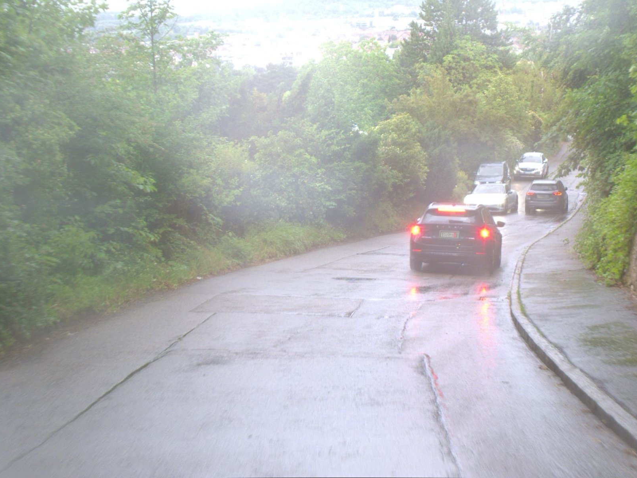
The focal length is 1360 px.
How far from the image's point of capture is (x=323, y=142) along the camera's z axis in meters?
39.7

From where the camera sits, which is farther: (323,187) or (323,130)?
(323,130)

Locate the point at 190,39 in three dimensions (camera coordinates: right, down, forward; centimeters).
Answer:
(-302, -467, 3218)

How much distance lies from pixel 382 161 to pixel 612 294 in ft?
68.1

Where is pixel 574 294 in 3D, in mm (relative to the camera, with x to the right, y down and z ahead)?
(3979, 856, 21180)

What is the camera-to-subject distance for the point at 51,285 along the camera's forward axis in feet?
49.5

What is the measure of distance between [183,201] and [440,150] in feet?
105

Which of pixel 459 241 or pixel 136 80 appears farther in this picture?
pixel 459 241

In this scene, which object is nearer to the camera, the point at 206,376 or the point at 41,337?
the point at 206,376

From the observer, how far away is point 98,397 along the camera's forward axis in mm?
10698

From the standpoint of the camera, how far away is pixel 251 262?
27995 millimetres

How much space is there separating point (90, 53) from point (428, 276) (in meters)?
9.29

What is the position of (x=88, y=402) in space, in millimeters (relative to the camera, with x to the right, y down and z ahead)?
(-1747, 1238, 10415)

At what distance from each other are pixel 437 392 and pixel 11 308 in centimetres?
462

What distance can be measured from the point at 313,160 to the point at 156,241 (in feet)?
39.5

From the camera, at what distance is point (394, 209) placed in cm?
4728

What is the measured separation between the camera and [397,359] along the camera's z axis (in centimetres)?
1390

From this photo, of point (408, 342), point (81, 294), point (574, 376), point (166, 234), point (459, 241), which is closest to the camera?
point (574, 376)

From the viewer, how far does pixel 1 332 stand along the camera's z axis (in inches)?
531

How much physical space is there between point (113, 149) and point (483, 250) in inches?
373

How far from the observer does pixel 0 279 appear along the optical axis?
13.7m

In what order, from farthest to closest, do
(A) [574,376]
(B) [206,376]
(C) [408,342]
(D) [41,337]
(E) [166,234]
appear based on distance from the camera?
(E) [166,234] → (C) [408,342] → (D) [41,337] → (B) [206,376] → (A) [574,376]

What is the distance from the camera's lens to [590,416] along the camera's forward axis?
9.92 m
